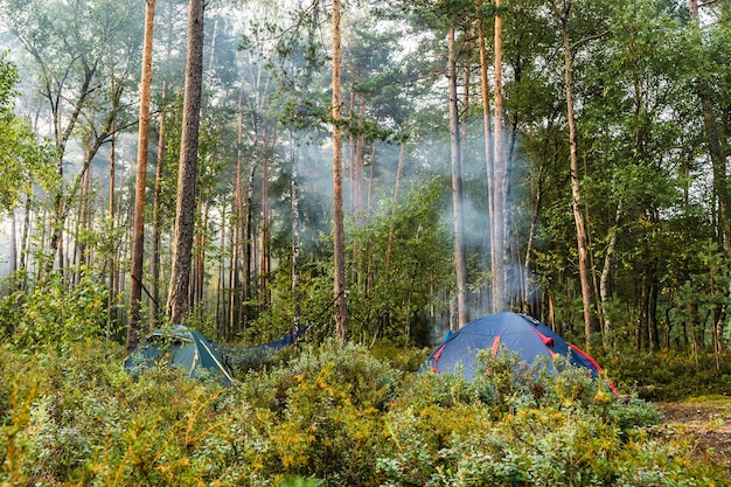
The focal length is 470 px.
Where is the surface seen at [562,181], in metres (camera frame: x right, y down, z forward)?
(6.91, -2.17, 16.33)

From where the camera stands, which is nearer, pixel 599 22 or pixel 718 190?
pixel 718 190

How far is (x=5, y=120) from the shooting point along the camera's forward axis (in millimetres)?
8711

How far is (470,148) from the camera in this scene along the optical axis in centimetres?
1881

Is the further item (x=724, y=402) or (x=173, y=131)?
(x=173, y=131)

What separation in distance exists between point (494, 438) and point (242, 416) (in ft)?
4.90

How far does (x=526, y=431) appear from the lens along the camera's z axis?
8.23 feet

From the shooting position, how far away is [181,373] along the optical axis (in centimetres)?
488

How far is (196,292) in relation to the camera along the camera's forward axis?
66.4 ft

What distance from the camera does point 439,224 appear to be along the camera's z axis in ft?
47.7

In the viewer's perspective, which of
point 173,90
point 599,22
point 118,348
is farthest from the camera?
point 173,90

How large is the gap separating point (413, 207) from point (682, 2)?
983cm

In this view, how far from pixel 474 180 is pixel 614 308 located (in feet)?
32.7

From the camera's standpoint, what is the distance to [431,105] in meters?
20.8

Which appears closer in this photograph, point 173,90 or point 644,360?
point 644,360

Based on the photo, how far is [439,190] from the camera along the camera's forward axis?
1395cm

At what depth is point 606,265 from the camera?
1245 cm

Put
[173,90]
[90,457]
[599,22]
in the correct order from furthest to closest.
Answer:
[173,90] > [599,22] > [90,457]

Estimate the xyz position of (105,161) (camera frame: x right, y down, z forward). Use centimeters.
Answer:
(-1712, -538, 3064)

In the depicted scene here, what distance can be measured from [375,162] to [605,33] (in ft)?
54.6

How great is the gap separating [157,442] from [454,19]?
1219 centimetres

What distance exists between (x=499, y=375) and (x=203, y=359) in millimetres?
4578

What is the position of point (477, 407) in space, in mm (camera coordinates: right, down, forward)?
(864, 1267, 3604)
